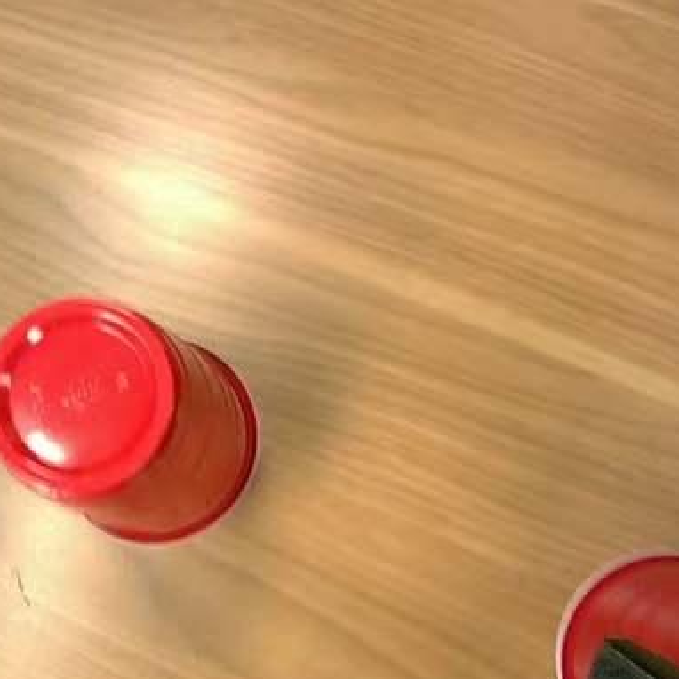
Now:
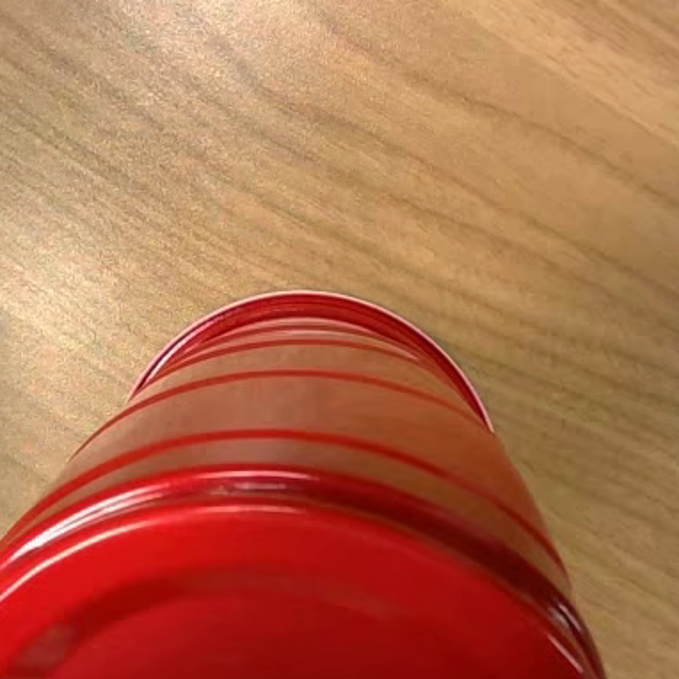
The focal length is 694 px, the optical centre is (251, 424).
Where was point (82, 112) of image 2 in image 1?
[34, 275]
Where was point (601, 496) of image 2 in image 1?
[302, 418]
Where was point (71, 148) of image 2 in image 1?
[30, 291]
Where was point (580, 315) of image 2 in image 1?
[273, 333]
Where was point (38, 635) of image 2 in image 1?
moved
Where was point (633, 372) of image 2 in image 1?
[304, 355]
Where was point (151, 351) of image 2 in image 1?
hidden
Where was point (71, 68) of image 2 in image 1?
[29, 257]
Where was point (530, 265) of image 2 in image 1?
[246, 314]
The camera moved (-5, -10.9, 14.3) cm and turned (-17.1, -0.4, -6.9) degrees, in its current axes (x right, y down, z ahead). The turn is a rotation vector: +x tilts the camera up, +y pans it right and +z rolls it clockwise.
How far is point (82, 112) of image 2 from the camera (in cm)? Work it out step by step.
Same point in image 1: (34, 275)
Lens distortion: small
Without the rotation = (34, 275) rotated by (17.1, 0.4, 6.9) degrees = (48, 7)
Parallax in y = 7 - 112 = -105 px
Pixels from centre = 7 - 424 = -417 px
Depth = (focal length × move down - pixels from centre × move ahead) / parallax = (694 × (-10.9) - (-417) × 14.3) / (-105) = (-7564.6 - (-5963.1)) / (-105) = -1601.5 / (-105) = 15.3 cm
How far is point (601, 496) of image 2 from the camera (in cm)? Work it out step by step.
Same point in image 1: (302, 418)
Lens distortion: small
Without the rotation = (302, 418) rotated by (17.1, 0.4, 6.9) degrees = (323, 211)
Parallax in y = 211 - 496 = -285 px
Pixels from centre = 211 - 424 = -213 px
Depth = (focal length × move down - pixels from centre × move ahead) / parallax = (694 × (-10.9) - (-213) × 14.3) / (-285) = (-7564.6 - (-3045.9)) / (-285) = -4518.7 / (-285) = 15.9 cm
